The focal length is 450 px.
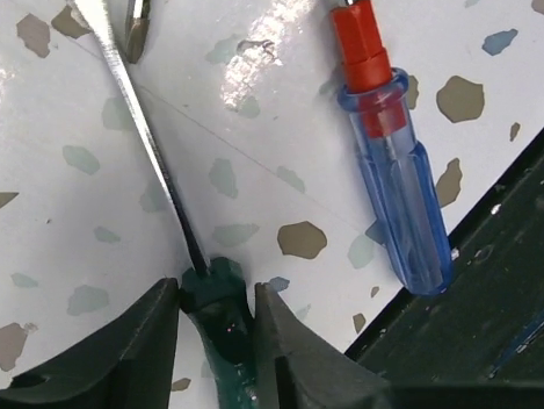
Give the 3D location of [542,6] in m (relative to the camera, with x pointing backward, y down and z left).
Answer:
(-0.149, -0.062, -0.085)

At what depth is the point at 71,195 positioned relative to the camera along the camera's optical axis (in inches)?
5.29

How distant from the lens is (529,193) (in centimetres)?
17.5

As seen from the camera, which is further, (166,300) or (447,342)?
(447,342)

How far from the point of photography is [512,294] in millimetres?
193

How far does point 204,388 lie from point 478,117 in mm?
143

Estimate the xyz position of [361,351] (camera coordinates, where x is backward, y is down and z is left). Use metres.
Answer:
(-0.190, 0.061, -0.037)

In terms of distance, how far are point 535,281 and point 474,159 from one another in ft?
0.217

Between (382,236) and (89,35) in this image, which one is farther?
(382,236)

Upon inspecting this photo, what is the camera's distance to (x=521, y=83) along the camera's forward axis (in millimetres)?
158

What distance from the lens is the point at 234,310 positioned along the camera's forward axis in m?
0.144

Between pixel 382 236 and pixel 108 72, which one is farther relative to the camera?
pixel 382 236

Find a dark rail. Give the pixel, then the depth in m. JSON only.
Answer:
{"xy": [535, 280], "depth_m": 0.193}

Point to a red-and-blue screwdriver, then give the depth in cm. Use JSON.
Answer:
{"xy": [396, 187], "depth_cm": 14.6}

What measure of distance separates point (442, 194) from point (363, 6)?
0.078 metres

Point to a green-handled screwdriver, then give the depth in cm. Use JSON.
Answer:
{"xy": [236, 350], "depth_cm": 14.7}

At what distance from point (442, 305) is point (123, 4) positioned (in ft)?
0.525

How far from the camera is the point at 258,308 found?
0.401 feet

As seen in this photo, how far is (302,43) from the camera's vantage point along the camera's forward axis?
0.441ft

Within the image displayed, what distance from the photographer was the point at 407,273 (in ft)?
0.528
